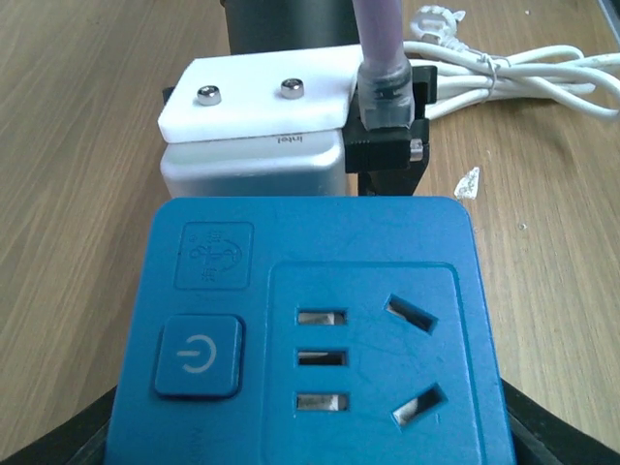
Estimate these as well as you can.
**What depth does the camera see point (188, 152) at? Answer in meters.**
approximately 0.082 meters

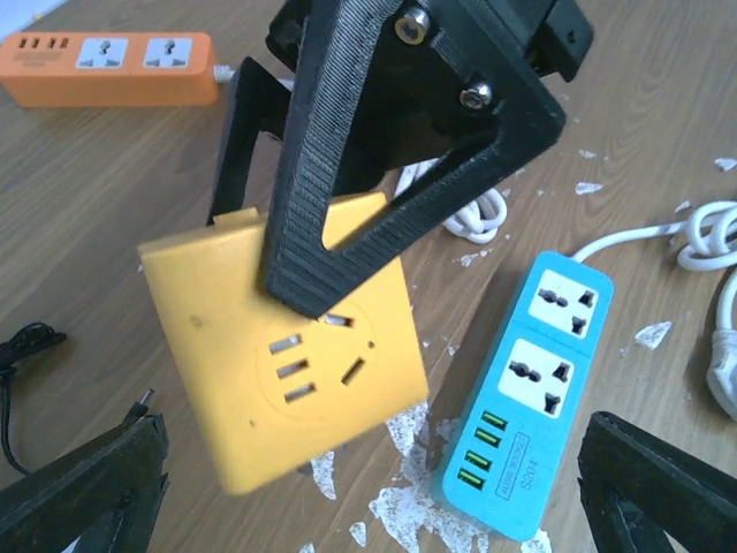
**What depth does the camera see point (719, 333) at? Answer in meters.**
approximately 0.276 meters

